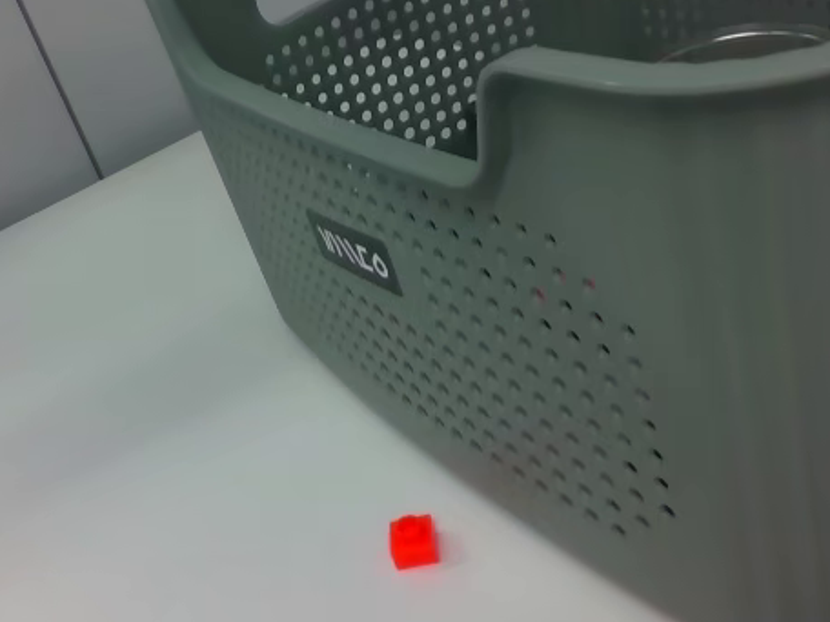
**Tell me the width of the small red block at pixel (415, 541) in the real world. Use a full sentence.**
To grasp the small red block at pixel (415, 541), the gripper must open about 1.7 centimetres.

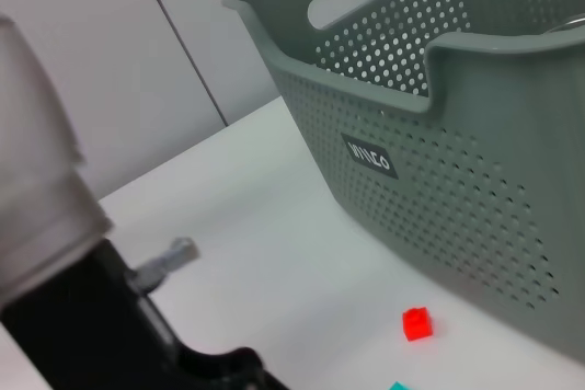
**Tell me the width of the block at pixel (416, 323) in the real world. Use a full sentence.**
To grasp the block at pixel (416, 323), the gripper must open about 1.8 centimetres.

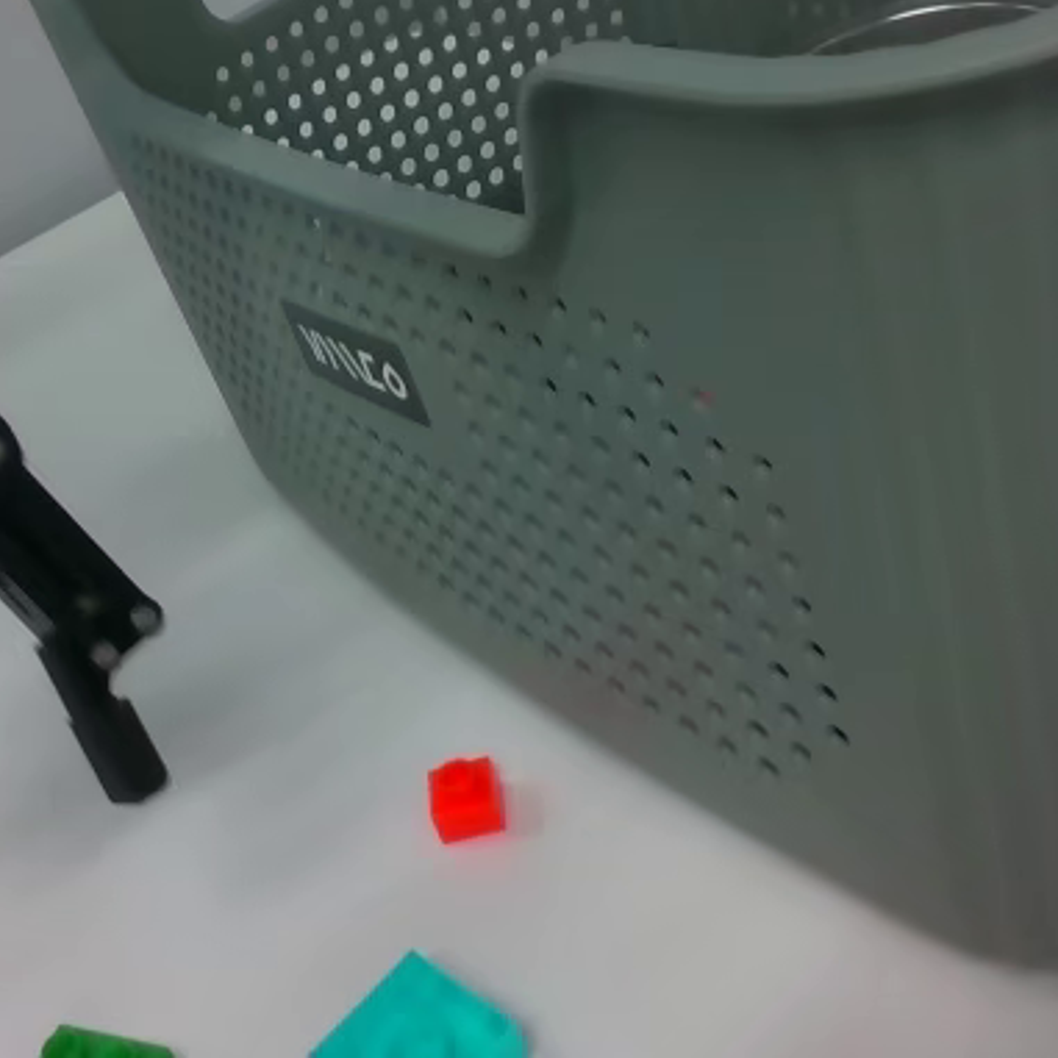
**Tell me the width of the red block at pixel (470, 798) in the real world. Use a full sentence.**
To grasp the red block at pixel (470, 798), the gripper must open about 1.7 centimetres.

